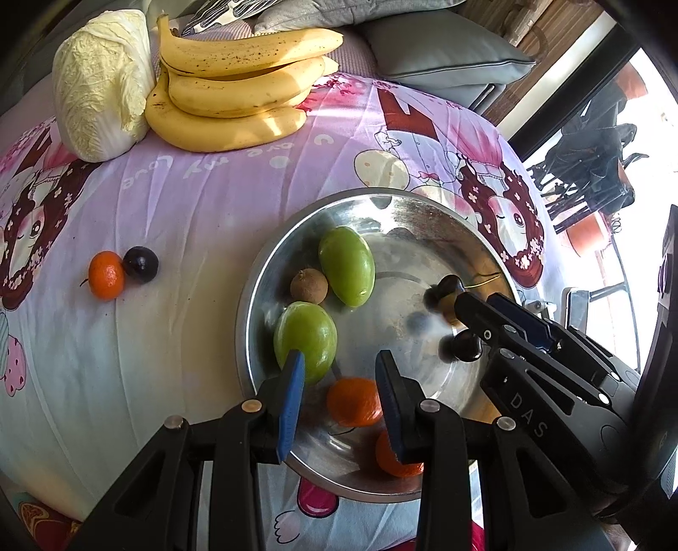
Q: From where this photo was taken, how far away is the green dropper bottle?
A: I can't find the green dropper bottle in this picture.
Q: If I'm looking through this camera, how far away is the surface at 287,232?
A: around 166 mm
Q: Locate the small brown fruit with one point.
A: 308,286
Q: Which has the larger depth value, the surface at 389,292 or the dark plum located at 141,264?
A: the surface at 389,292
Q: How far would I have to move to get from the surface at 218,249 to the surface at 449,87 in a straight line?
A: around 497 mm
